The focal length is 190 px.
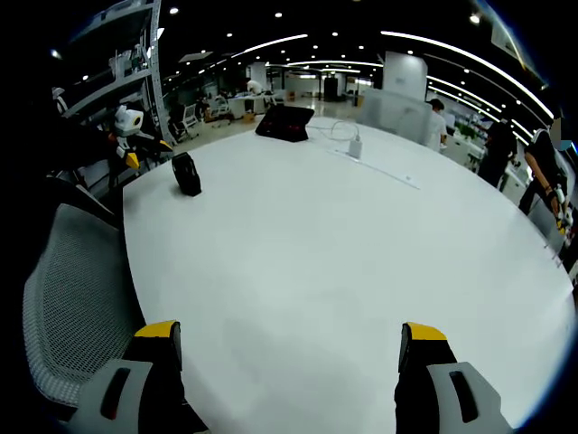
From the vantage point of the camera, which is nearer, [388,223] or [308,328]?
[308,328]

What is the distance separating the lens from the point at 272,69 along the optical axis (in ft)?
13.486

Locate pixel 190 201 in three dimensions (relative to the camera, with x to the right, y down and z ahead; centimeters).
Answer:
(-21.2, -6.2, 36.1)

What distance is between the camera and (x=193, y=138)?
3.198 meters

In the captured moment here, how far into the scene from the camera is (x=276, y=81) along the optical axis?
4.383m

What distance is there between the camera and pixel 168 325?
86mm

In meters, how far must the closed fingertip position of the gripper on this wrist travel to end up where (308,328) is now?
0.069

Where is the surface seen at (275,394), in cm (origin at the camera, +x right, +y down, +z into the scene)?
(-1.5, 15.1, 12.8)

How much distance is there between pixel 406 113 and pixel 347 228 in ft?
3.377

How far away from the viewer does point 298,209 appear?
1.056 feet

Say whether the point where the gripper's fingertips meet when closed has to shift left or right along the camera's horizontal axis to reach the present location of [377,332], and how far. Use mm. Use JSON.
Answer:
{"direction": "right", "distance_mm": 89}

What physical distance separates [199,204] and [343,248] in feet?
0.921

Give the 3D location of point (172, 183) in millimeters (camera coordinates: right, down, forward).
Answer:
(-314, -127, 430)

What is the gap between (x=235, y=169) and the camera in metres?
0.444

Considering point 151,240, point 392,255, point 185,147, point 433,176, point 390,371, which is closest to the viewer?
point 390,371

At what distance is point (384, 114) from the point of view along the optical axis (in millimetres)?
892

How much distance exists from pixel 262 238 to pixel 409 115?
3.666ft

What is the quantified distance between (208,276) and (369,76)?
595.4cm

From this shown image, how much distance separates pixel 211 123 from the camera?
3947 millimetres

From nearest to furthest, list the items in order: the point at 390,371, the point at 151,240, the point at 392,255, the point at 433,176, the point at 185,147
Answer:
the point at 390,371 → the point at 392,255 → the point at 151,240 → the point at 433,176 → the point at 185,147

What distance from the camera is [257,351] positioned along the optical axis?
0.162 metres

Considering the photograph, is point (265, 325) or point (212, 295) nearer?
point (265, 325)

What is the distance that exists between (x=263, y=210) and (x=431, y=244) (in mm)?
293

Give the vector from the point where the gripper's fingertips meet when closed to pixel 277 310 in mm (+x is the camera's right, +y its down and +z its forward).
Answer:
(-18, 25, 70)

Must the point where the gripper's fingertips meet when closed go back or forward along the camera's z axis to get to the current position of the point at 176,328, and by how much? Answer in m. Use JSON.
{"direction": "back", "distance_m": 0.036}

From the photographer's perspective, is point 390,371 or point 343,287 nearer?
point 390,371

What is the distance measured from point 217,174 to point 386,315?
445 millimetres
